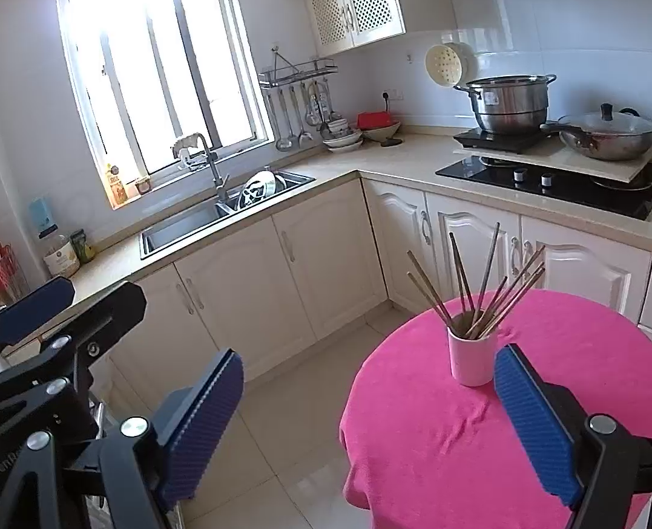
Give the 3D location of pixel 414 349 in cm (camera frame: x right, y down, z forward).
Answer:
(16.3, 16.0, 67.4)

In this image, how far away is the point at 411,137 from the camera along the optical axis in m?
1.81

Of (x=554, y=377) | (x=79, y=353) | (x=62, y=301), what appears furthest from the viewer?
(x=554, y=377)

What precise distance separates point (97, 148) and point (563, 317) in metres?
1.90

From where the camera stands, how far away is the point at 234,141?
188.7 cm

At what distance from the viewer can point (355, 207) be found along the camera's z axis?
158.6cm

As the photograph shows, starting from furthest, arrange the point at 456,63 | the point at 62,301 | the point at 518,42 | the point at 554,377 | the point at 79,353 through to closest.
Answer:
the point at 456,63 → the point at 518,42 → the point at 554,377 → the point at 62,301 → the point at 79,353

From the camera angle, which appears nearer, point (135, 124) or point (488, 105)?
point (488, 105)

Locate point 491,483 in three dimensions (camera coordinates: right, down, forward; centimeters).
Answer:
(21.0, 29.7, 40.0)

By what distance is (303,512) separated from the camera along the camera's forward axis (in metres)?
1.05

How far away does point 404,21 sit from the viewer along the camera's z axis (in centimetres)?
121.8

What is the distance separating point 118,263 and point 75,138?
2.128 feet

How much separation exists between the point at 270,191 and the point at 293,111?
0.60m

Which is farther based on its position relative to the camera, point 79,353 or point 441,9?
point 441,9

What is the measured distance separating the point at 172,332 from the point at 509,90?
4.726 feet

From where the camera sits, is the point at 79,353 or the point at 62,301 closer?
the point at 79,353

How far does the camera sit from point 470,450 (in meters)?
0.46

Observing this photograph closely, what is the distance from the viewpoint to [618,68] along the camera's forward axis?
833 mm

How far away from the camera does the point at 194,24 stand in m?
1.57

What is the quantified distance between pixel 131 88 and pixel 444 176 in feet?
5.01

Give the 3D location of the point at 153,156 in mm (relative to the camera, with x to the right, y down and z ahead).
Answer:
(-885, -533, 1703)

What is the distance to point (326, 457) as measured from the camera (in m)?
1.23

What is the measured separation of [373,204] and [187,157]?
91.0 cm
